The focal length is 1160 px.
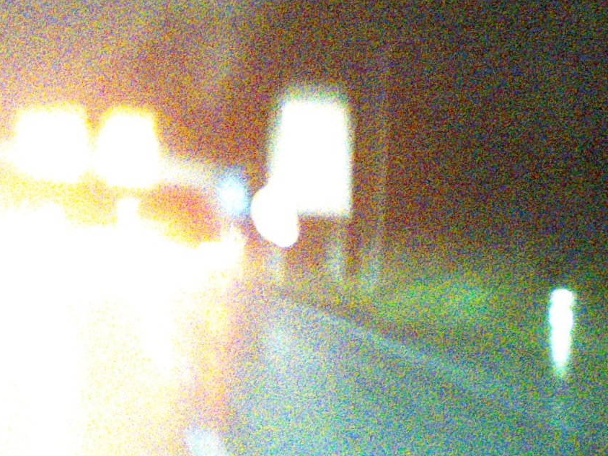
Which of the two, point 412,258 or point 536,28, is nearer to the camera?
point 536,28

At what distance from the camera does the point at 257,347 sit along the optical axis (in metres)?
37.4

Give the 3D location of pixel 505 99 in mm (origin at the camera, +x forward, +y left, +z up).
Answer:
(31225, -5245, 3192)

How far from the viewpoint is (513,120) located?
79.9 ft

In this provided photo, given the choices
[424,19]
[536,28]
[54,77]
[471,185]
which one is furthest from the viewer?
[54,77]

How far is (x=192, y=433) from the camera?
918 cm

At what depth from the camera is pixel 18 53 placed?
7536 cm

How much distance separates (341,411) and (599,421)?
217 centimetres

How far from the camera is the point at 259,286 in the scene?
1483 inches

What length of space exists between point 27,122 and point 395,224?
4191 centimetres

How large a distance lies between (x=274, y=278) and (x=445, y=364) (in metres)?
23.5

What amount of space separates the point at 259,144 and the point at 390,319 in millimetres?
17002

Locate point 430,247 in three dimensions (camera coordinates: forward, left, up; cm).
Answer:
(3453, -364, -53)

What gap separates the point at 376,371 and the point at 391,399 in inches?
78.7

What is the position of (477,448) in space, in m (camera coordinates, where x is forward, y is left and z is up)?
(8.86, -1.28, -1.57)

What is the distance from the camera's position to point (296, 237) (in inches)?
1484

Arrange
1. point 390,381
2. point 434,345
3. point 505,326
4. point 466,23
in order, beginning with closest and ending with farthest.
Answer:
point 390,381
point 434,345
point 505,326
point 466,23

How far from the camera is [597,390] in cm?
1222

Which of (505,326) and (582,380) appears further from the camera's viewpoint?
(505,326)

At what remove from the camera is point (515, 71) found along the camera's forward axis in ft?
83.0

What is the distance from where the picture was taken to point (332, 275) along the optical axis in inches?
1591

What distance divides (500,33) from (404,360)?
1647 centimetres

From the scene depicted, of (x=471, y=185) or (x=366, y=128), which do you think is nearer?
(x=471, y=185)
